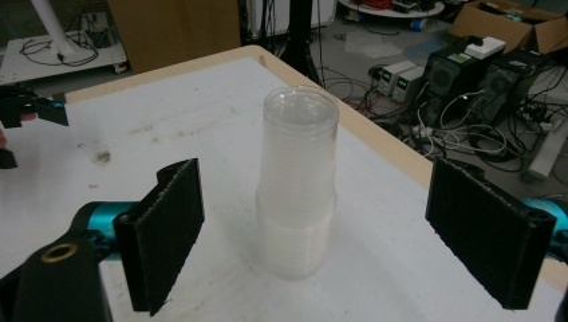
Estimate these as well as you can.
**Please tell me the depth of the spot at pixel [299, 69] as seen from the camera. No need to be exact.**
155 cm.

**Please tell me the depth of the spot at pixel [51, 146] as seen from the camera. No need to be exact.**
43 cm.

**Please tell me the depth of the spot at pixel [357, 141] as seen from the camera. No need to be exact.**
45 cm.

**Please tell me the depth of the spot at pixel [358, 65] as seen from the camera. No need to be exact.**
211 cm.

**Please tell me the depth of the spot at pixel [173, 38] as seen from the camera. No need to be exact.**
182 cm.

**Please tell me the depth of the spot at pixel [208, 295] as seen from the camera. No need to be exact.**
28 cm.

